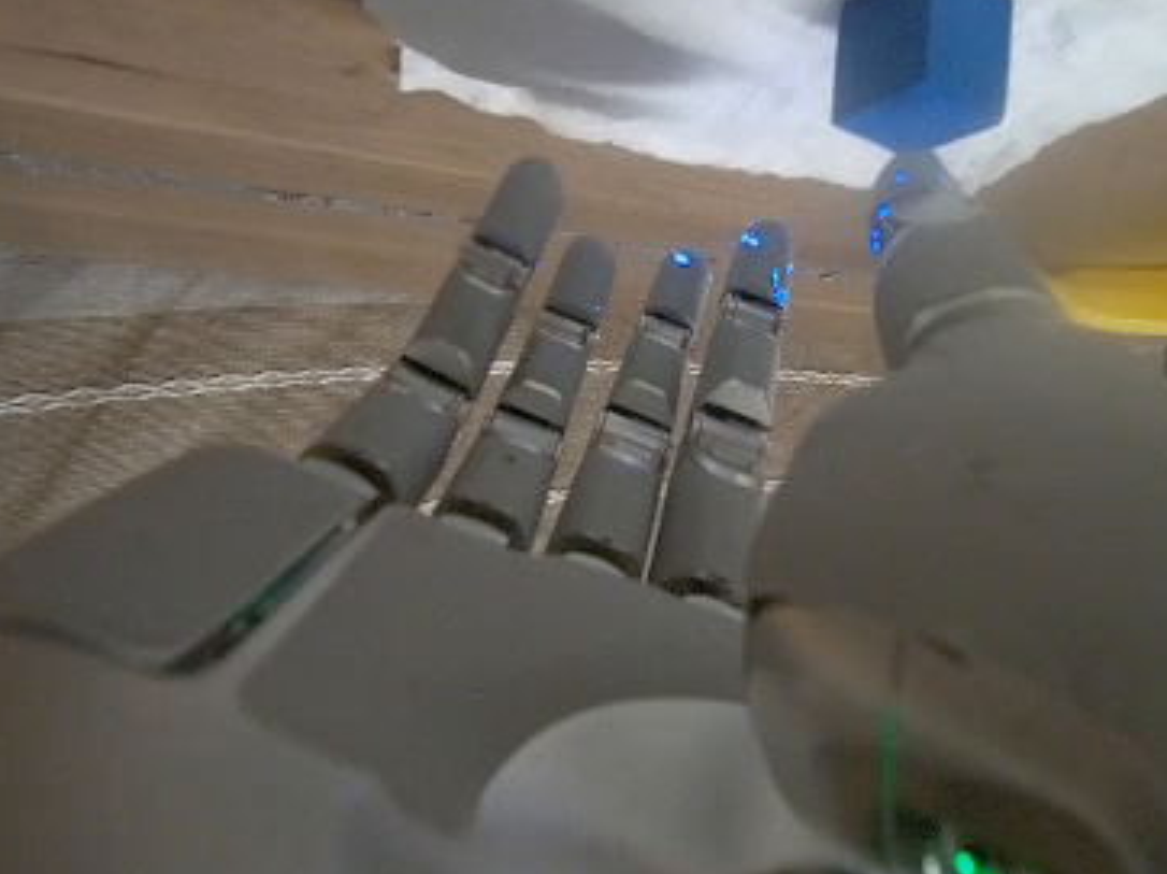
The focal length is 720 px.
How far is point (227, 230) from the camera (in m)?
0.387
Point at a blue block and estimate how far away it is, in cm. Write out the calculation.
Location: (920, 79)
Endpoints: (839, 45), (1007, 55)
Size in pixels = √((1007 - 839)² + (55 - 45)²) = 168 px
True size ≈ 3.3 cm
Distance from the camera = focal length · true size / size in pixels = 720 · 3.3 / 168 = 14.1 cm
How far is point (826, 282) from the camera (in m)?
0.468
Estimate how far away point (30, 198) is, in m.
0.342
